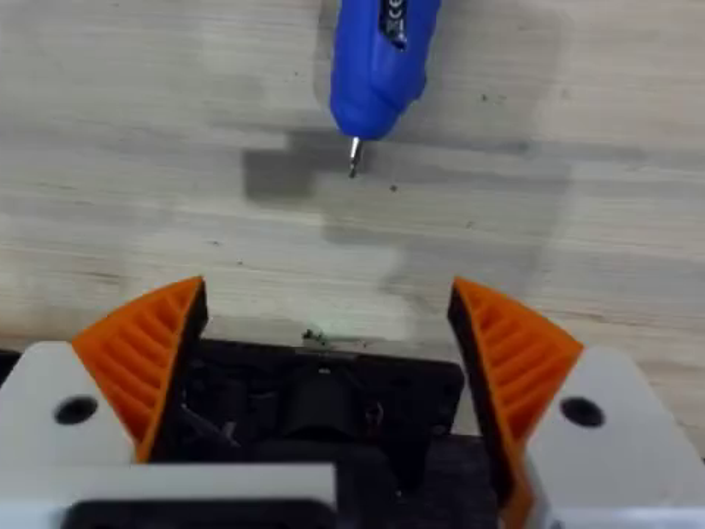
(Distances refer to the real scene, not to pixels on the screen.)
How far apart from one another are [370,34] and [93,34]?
0.154 m

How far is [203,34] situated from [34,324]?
241mm

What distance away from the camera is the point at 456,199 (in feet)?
1.089

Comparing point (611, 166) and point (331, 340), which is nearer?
point (611, 166)

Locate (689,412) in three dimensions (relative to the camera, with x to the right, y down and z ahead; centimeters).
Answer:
(25.0, 11.0, 42.0)

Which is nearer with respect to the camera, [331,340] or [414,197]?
[414,197]

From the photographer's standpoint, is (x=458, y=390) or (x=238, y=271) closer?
(x=238, y=271)

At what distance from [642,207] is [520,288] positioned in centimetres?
8.6

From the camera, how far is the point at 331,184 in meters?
0.325

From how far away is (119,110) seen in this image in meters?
0.300

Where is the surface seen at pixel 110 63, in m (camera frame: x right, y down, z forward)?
(-0.134, -0.111, 0.287)

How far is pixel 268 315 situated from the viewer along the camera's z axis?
372mm

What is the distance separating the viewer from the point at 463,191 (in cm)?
32.9

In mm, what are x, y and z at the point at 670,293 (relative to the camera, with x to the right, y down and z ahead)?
(207, 19, 368)

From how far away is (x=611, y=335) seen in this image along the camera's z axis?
0.385 m

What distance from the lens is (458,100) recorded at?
0.992 feet

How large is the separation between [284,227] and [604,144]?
19.3 centimetres

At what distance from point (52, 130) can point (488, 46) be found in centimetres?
25.2

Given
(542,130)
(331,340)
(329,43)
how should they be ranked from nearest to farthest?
(329,43), (542,130), (331,340)

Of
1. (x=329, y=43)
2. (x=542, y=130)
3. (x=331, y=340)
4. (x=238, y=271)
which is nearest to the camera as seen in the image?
(x=329, y=43)

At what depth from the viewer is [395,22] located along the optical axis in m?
0.241

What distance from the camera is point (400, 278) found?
359 mm

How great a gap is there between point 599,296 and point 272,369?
225 millimetres
